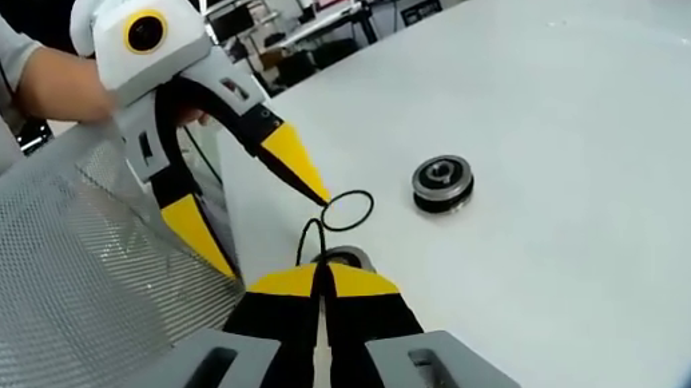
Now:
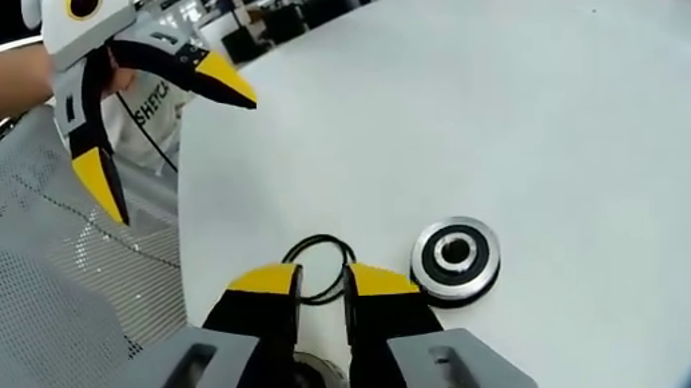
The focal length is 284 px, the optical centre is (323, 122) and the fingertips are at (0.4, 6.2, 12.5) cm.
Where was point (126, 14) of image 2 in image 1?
[197, 47]
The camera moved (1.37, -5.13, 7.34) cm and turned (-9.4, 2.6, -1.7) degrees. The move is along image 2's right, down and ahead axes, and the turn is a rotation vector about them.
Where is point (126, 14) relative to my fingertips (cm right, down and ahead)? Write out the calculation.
In image 1: (197, 47)
Lens distortion: too large to triangulate
Depth by eye ≈ 16.3 cm
Right of the camera ≈ -14.8 cm
Down from the camera ≈ -8.1 cm
From the fingertips = (right, down, depth) − fingertips = (-14.8, -8.1, 16.3) − (0.4, 6.2, 12.5) = (-15.2, -14.3, 3.8) cm
Between the fingers? no
